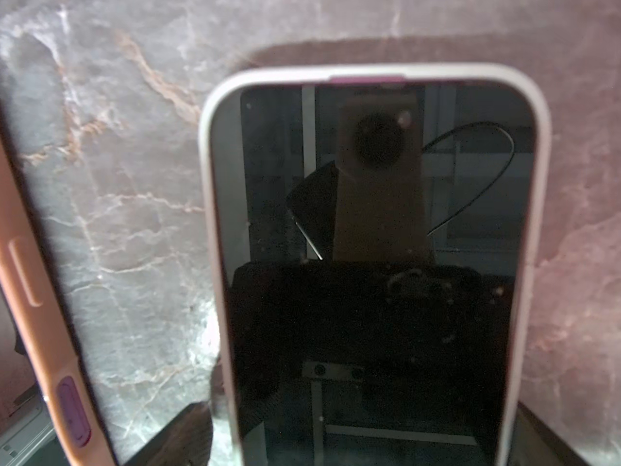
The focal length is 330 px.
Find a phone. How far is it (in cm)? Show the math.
Position in the image: (375, 173)
Endpoints: (216, 298), (530, 298)
Size in pixels = 530 − 216 = 314 px
Real size ≈ 7.9 cm
Distance = focal length × real size / size in pixels = 330 × 7.9 / 314 = 8.3 cm
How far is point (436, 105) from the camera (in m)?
0.073
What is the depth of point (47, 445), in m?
0.102
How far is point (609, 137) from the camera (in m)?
0.077
